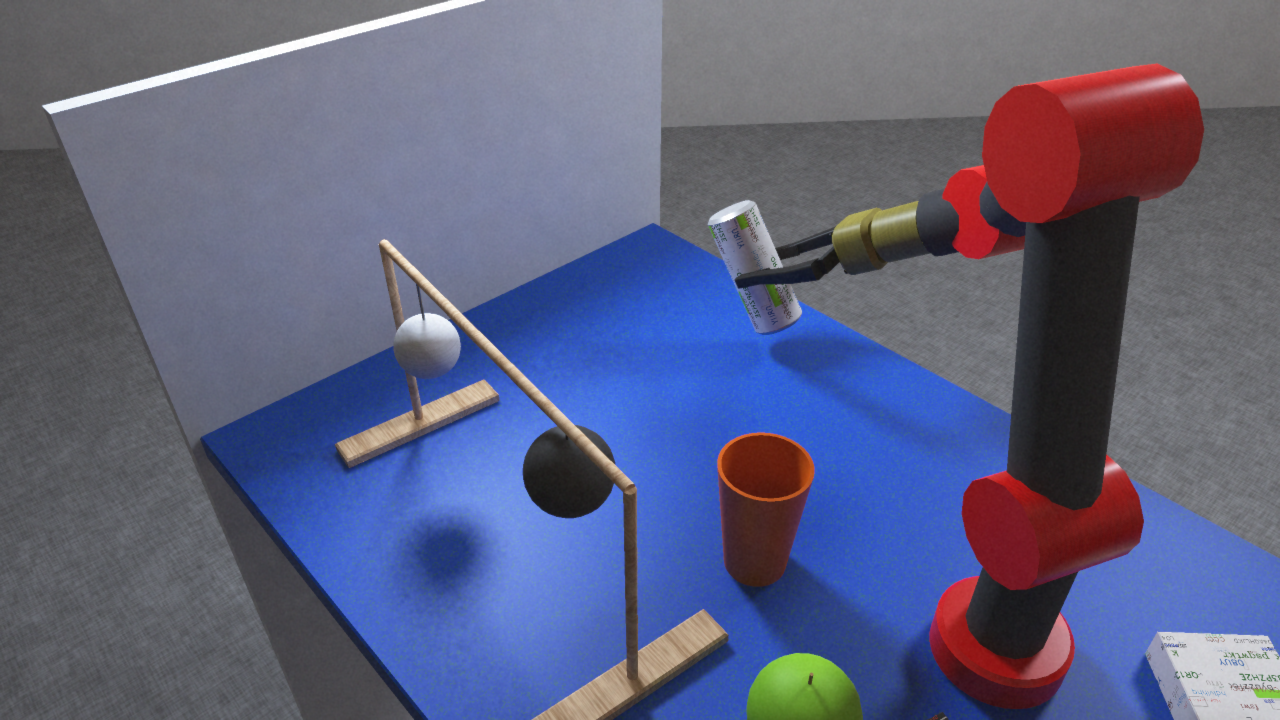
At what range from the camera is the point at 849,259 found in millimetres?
853

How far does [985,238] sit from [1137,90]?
0.27 meters

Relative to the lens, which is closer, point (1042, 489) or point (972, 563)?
point (1042, 489)

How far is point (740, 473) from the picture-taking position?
74.2 centimetres

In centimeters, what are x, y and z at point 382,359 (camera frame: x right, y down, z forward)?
(-27.6, -0.1, 98.5)

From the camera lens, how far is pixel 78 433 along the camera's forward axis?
198.0 cm

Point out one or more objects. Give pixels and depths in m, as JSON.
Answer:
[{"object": "can", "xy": [752, 255], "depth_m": 0.928}, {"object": "cup", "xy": [757, 519], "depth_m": 0.688}]

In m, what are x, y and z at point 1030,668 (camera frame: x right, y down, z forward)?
(0.276, 0.218, 0.650)

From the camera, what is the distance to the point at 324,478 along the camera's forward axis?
0.85m

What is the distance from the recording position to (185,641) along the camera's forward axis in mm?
1571

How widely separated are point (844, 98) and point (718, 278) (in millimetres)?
2304

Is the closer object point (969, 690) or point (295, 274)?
point (969, 690)

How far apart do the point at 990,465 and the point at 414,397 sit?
544 mm

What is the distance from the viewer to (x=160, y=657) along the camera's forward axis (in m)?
1.55

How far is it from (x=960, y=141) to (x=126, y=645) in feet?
9.07

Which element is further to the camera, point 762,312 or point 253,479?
point 762,312

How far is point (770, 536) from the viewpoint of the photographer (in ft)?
2.30

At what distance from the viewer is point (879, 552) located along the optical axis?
0.78 metres
